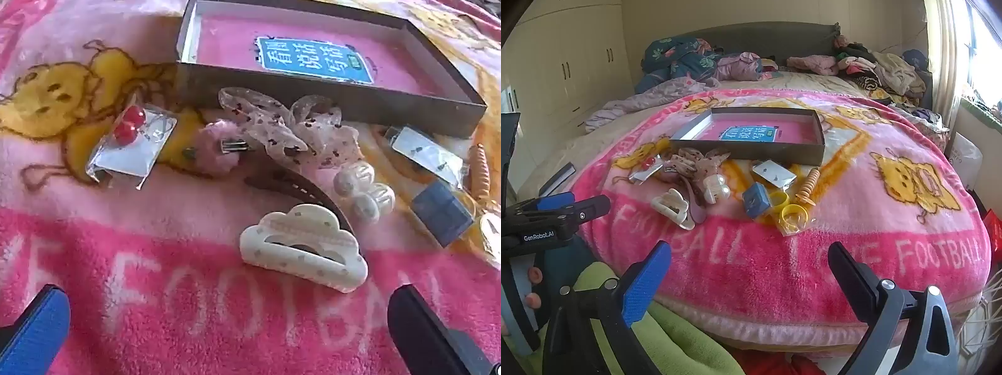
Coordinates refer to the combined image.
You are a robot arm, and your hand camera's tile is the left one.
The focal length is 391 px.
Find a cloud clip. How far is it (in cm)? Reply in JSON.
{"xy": [304, 246], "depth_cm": 22.0}
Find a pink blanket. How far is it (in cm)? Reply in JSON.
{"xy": [163, 325], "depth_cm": 20.2}
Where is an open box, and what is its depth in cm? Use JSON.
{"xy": [328, 66], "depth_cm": 40.0}
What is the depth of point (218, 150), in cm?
25.8
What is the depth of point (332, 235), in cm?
21.9
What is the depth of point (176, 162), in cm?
27.7
